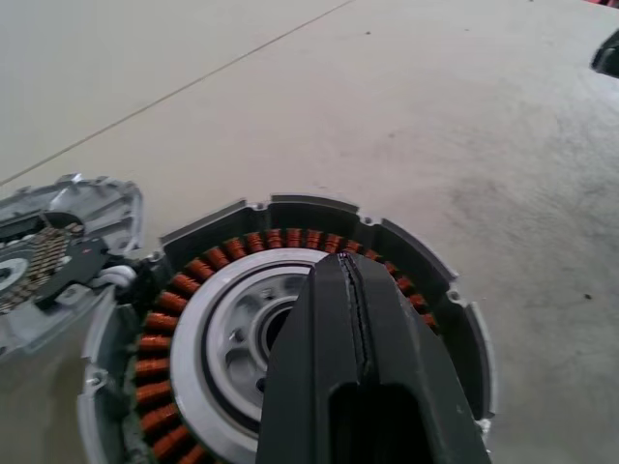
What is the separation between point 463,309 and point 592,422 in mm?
56

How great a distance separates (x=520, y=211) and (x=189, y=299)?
0.480 feet

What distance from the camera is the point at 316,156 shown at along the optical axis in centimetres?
18.3

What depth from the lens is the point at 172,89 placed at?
0.21 m

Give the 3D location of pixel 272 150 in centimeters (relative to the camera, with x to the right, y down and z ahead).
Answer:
(-1.7, -3.9, 18.3)

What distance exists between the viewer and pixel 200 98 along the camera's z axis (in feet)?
0.68

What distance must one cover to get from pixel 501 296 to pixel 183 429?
0.12m

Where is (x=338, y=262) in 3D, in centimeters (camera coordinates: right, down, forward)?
(0.7, 0.8, 9.3)

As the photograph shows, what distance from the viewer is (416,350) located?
0.06 metres

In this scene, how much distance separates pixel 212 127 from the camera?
0.19m

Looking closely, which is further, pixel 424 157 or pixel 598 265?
pixel 424 157

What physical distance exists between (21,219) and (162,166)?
0.186ft

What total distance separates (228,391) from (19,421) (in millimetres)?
61

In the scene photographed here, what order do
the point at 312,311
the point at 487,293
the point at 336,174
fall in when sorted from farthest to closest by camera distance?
the point at 336,174 → the point at 487,293 → the point at 312,311

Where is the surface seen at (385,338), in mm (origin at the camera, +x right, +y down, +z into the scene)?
(12, 18, 62)

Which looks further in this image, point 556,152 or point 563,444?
point 556,152

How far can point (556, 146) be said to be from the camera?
20.6cm

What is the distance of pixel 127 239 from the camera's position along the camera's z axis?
0.11 meters

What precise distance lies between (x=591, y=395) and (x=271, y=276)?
4.23 inches

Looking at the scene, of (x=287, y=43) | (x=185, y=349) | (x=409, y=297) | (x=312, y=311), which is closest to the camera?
(x=312, y=311)

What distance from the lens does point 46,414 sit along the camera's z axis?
10.3 centimetres

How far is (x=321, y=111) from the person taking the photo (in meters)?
0.21

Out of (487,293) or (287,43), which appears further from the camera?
(287,43)
